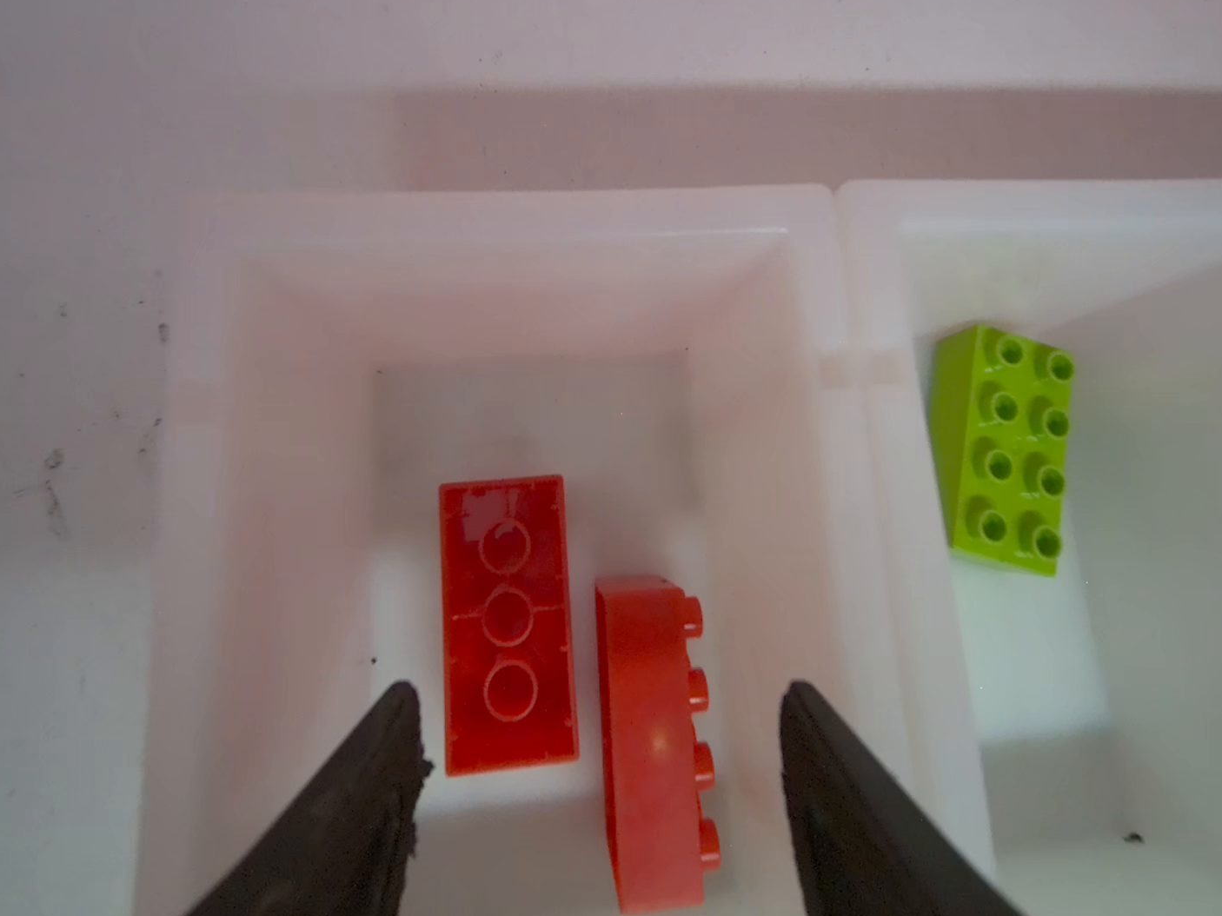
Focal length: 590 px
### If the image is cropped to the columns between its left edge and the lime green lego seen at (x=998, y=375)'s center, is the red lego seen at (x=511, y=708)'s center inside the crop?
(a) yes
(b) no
(a)

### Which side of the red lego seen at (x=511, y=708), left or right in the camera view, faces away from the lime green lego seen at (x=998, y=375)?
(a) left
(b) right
(a)

